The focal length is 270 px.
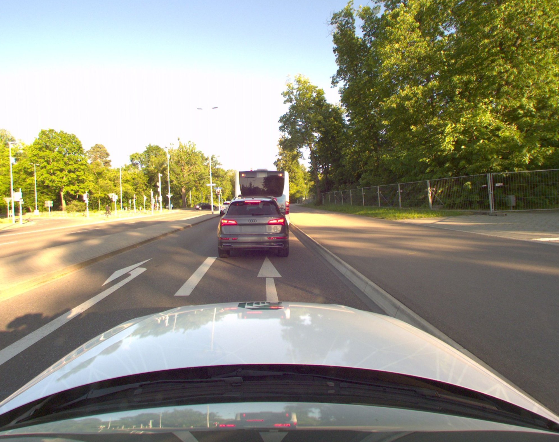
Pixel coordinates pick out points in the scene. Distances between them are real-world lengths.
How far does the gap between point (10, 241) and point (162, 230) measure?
21.0ft

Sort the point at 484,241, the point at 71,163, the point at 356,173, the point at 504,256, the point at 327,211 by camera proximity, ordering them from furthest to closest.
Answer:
the point at 71,163 > the point at 356,173 > the point at 327,211 > the point at 484,241 > the point at 504,256

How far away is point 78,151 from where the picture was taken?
65.0m

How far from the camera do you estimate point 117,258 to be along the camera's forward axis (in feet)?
23.3

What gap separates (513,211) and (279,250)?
1444 cm

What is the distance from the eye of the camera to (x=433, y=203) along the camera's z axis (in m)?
18.7

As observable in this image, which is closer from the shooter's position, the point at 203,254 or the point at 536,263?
the point at 536,263

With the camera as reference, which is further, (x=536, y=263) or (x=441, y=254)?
(x=441, y=254)

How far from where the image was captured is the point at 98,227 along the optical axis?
17.2m

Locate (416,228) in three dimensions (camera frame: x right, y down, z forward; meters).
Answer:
(5.10, 0.24, 10.74)

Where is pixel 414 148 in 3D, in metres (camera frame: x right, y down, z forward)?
(10.03, -5.44, 21.02)

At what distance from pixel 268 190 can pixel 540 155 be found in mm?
13222

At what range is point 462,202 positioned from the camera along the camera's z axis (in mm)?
16959

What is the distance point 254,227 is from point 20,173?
80.9 meters

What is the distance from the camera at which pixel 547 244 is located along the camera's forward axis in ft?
22.3

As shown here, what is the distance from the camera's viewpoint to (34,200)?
6317 centimetres

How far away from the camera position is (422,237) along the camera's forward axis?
870 centimetres

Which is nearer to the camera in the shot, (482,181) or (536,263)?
(536,263)

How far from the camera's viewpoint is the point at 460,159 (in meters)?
17.1

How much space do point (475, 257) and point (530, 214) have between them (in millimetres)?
10133

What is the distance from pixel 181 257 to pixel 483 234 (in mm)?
8798

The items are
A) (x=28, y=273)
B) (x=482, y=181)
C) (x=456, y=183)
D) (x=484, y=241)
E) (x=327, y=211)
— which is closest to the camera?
(x=28, y=273)

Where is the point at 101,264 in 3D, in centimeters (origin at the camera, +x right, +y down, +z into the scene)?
(-446, 107, 652)
